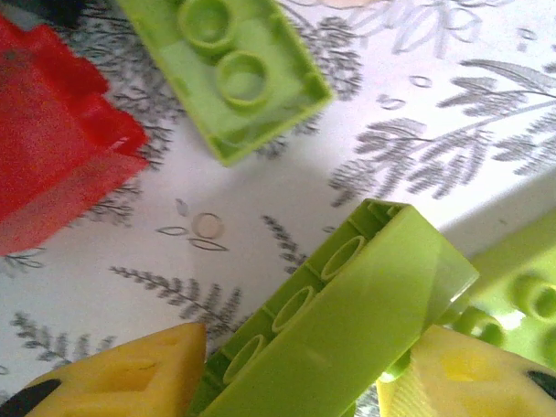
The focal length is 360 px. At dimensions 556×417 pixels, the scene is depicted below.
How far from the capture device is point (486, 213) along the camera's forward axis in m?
0.10

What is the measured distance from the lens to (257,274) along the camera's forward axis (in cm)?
9.9

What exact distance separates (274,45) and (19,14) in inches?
2.68

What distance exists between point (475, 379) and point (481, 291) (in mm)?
23

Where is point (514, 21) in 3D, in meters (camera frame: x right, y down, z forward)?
(0.068, -0.054, 0.100)

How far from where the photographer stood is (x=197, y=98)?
0.281 ft

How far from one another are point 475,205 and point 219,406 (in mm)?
85

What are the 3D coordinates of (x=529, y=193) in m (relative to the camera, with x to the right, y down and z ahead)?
(0.074, -0.004, 0.102)

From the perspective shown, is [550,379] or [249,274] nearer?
[550,379]

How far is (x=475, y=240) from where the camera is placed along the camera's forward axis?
102mm

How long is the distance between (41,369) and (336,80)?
0.371ft

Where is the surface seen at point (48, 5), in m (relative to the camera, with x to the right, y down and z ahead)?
(-0.058, -0.052, 0.091)

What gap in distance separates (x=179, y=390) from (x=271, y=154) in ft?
0.20

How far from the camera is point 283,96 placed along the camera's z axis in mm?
87

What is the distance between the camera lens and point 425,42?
0.10 m

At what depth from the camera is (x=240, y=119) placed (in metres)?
0.09

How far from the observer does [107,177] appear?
0.274 ft

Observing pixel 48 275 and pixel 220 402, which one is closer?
pixel 220 402

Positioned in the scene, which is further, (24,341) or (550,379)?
(24,341)

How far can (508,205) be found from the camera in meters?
0.10
